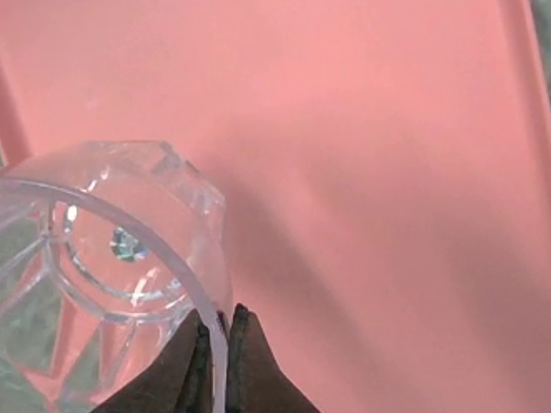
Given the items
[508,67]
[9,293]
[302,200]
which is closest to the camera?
[9,293]

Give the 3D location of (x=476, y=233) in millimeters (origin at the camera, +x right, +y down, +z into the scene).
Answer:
(81, 11, 268)

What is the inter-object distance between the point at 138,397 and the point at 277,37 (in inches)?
7.89

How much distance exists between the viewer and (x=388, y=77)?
0.860ft

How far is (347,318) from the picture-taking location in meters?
0.28

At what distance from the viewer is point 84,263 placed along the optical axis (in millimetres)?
210

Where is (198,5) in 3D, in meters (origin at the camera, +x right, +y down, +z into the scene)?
(-0.031, -0.081, 0.268)

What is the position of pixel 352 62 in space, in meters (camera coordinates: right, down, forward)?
(0.030, -0.057, 0.263)

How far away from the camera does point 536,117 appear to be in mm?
254

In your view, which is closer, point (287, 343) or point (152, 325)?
point (152, 325)

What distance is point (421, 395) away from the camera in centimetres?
28.6

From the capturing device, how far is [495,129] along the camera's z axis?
0.851 feet

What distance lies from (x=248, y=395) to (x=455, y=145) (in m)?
0.19

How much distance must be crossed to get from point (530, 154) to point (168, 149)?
5.70 inches

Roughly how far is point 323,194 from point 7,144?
0.462 ft

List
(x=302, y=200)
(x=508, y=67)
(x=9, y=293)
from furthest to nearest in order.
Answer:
(x=302, y=200) > (x=508, y=67) > (x=9, y=293)

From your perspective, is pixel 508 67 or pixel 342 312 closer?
pixel 508 67

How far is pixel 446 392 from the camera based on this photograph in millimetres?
283

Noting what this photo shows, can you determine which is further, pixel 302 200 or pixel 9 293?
pixel 302 200

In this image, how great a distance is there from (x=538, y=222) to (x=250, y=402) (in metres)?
0.21

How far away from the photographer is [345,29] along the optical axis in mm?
261

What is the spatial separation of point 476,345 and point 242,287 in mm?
103

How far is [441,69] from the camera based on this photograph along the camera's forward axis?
0.848ft
